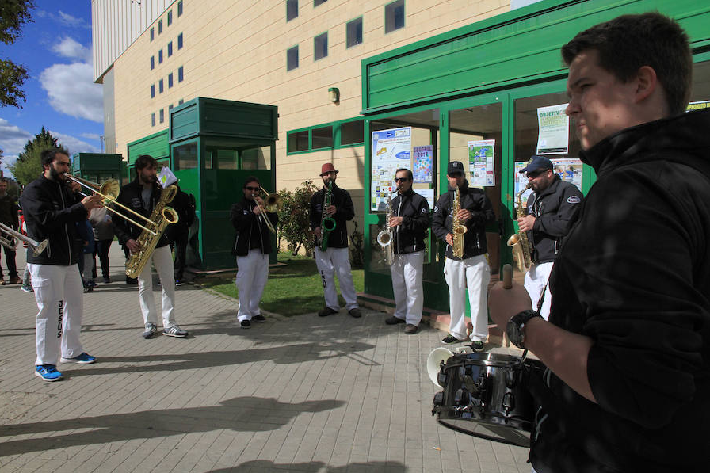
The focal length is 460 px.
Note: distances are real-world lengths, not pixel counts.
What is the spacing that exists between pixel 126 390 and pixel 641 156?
475 centimetres

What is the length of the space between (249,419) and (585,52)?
3.60m

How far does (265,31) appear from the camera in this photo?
1492 centimetres

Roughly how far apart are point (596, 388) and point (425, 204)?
5260mm

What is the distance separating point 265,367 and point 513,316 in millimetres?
4114

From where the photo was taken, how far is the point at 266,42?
1495 cm

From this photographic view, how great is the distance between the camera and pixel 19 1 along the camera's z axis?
5.71 meters

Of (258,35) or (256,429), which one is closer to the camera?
(256,429)

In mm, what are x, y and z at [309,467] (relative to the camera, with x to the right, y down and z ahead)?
(-308, 1564, 3113)

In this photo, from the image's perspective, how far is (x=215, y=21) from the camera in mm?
17638

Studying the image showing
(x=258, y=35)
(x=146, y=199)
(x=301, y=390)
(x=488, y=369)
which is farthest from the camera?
(x=258, y=35)

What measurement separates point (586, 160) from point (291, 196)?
1220 cm

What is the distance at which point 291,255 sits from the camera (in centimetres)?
1365

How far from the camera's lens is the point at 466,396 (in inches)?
70.6

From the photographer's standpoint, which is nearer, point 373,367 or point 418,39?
point 373,367

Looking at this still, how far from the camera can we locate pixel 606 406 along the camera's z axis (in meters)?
1.01

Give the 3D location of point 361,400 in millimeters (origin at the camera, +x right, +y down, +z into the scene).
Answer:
(60, 1481, 4159)

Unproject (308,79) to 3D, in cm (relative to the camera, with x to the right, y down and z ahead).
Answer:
(-134, -453, 1331)

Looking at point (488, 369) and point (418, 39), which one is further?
point (418, 39)

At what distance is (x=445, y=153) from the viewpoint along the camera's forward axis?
6167 mm

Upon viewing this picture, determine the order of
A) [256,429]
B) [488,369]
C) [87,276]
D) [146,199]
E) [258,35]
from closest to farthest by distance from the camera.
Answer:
[488,369], [256,429], [146,199], [87,276], [258,35]

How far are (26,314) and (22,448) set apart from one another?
4913mm

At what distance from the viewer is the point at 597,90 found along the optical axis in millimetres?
1164
